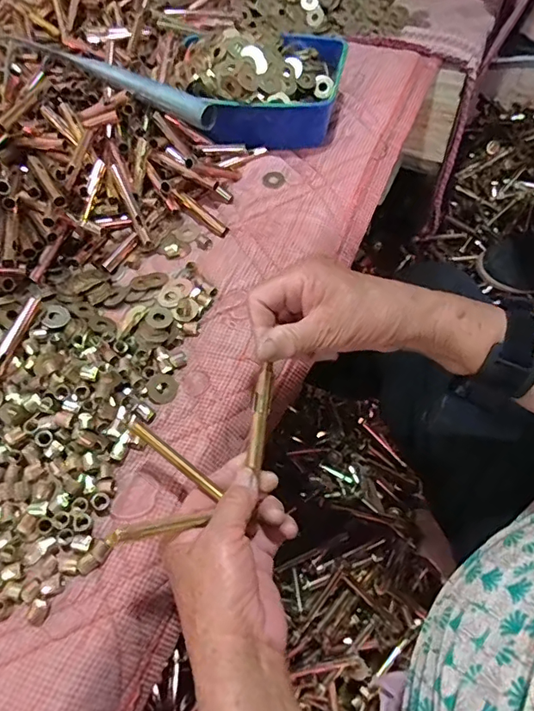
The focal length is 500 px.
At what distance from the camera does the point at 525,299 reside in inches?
38.88

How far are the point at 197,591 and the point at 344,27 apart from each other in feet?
2.482

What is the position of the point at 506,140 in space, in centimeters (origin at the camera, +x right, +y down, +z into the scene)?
(50.8, -45.5, 104.9)

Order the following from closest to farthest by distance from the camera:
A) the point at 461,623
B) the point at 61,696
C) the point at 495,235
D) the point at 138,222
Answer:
the point at 61,696 < the point at 461,623 < the point at 138,222 < the point at 495,235

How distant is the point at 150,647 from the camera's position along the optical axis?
1.173 feet

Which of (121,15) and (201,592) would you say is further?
(121,15)

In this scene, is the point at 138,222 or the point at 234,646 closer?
the point at 234,646

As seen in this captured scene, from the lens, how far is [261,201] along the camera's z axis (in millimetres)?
537

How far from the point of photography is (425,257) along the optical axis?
1.083 m

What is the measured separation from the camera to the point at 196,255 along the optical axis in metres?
0.494

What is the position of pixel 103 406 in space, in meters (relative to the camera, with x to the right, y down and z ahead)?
(-0.128, 0.040, 0.389)

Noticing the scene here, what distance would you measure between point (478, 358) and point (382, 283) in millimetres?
84

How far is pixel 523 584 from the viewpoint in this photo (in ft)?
1.102

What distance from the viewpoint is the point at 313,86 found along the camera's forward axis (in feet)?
1.862

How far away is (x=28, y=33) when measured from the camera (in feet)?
2.261

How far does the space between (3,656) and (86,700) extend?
6.3 cm

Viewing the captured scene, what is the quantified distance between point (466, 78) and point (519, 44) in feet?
4.033

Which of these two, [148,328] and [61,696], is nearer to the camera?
[61,696]

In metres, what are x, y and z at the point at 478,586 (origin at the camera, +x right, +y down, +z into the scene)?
(0.158, 0.172, 0.369)

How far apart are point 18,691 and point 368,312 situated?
0.331 metres

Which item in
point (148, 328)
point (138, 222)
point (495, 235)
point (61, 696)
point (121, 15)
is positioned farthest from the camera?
point (495, 235)

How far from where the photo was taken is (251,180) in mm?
555

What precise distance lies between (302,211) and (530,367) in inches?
11.18
